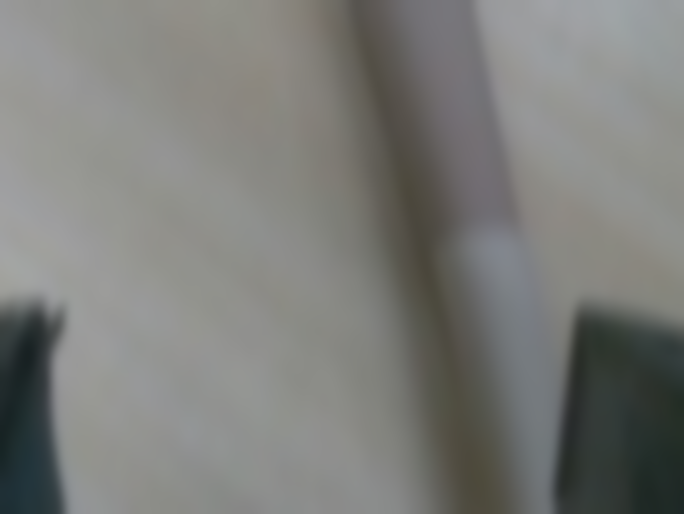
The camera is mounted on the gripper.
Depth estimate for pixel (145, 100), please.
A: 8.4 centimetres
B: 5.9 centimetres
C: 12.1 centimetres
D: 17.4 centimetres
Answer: D
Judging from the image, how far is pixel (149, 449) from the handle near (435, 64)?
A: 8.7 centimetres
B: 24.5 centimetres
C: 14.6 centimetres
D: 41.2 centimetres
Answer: A
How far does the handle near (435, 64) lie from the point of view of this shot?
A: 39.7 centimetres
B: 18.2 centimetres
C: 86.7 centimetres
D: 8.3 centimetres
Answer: B
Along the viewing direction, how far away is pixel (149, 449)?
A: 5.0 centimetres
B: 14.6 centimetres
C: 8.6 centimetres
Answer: B
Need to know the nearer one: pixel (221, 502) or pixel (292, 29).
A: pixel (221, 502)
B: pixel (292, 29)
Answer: A
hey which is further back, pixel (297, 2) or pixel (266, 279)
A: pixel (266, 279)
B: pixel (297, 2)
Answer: B
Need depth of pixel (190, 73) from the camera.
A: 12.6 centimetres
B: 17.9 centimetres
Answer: B
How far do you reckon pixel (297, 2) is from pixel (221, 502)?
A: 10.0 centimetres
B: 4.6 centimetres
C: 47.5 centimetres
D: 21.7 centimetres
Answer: A
